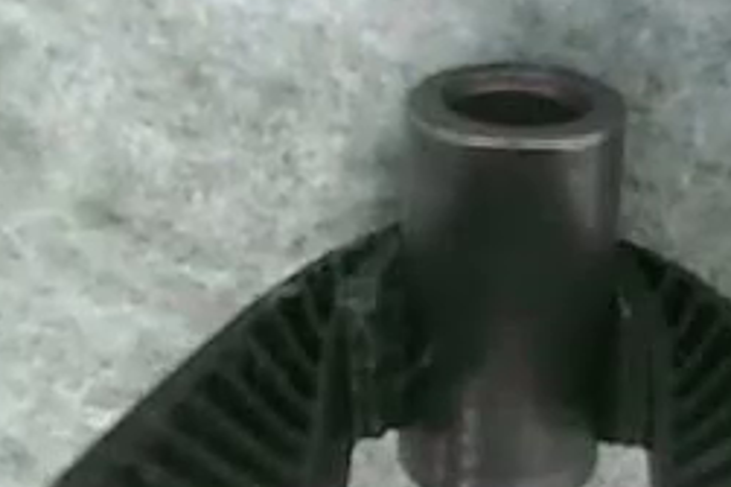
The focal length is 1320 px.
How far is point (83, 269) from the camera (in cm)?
12.0
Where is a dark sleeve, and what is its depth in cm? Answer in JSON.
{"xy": [508, 237], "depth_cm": 10.3}
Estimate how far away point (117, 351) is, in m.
0.12
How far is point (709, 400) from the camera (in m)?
0.10
